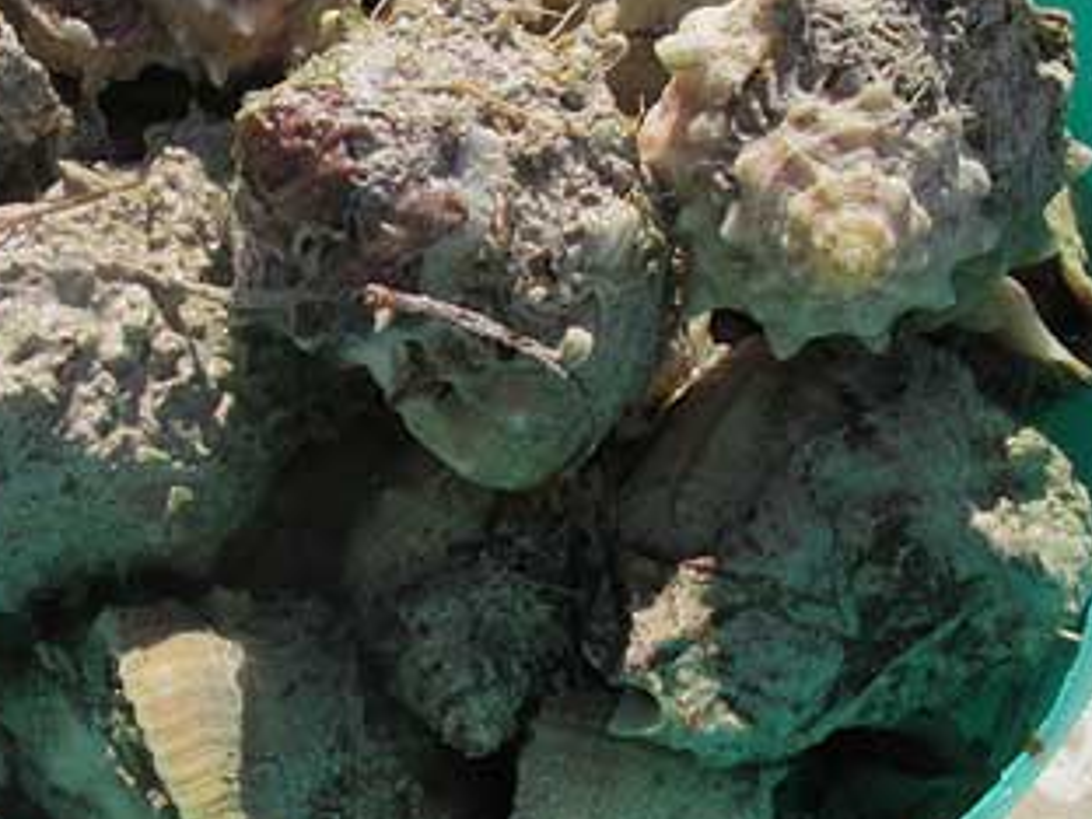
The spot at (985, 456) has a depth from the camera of 0.561 metres.
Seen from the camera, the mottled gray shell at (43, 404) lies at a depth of 0.543 metres.
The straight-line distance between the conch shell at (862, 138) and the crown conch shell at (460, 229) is 0.064 metres.
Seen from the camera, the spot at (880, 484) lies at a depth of 0.556 metres.
